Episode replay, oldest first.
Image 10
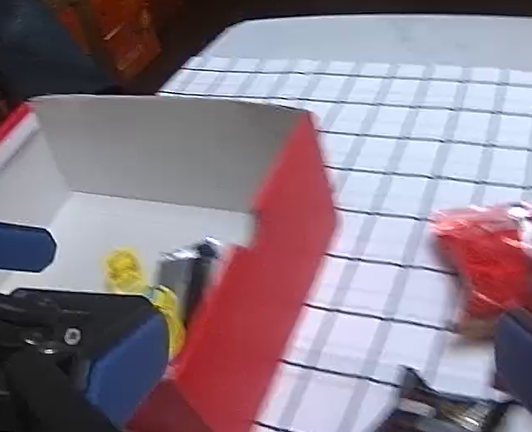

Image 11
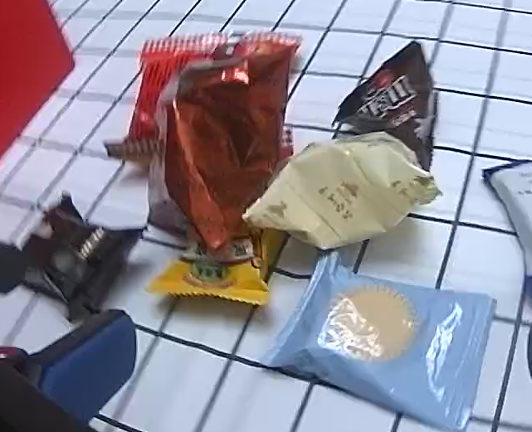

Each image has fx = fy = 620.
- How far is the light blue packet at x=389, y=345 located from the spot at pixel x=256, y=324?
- 6.4 cm
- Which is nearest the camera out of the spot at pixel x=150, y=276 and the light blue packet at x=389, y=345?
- the light blue packet at x=389, y=345
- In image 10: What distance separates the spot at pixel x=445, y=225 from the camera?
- 41.1 cm
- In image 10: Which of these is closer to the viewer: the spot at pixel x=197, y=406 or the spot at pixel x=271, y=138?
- the spot at pixel x=197, y=406
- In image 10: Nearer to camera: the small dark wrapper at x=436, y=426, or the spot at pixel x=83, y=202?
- the small dark wrapper at x=436, y=426
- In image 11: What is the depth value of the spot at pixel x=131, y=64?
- 42.2 cm
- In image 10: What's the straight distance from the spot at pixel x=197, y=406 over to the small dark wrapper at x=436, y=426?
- 12.6 cm
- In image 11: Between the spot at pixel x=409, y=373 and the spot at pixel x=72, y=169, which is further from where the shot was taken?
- the spot at pixel x=72, y=169
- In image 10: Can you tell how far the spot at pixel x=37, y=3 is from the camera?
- 101.4 cm
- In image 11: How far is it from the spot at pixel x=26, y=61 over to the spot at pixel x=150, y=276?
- 19.0 cm
